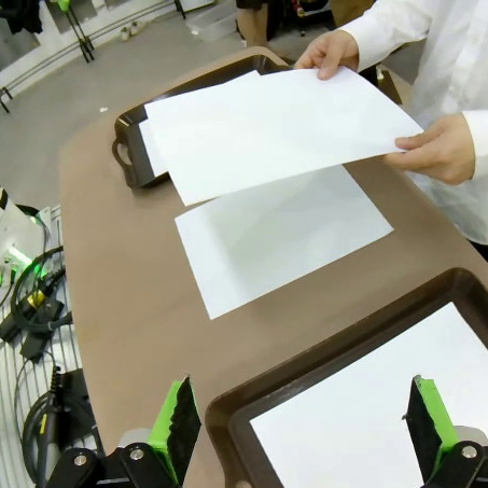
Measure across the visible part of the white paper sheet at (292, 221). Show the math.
True size ≈ 29.3 cm
Opposite edges: (192, 269), (360, 189)
Apparent size = √((360 - 192)² + (269 - 189)²) = 186 px
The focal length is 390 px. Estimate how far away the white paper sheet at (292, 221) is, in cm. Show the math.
Distance = focal length · true size / apparent size = 390 · 29.3 / 186 = 61.4 cm
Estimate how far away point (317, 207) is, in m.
0.604
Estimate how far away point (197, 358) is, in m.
0.504
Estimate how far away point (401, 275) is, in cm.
52.6
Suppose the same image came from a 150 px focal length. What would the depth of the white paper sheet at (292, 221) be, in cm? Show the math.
Distance = focal length · true size / apparent size = 150 · 29.3 / 186 = 23.6 cm
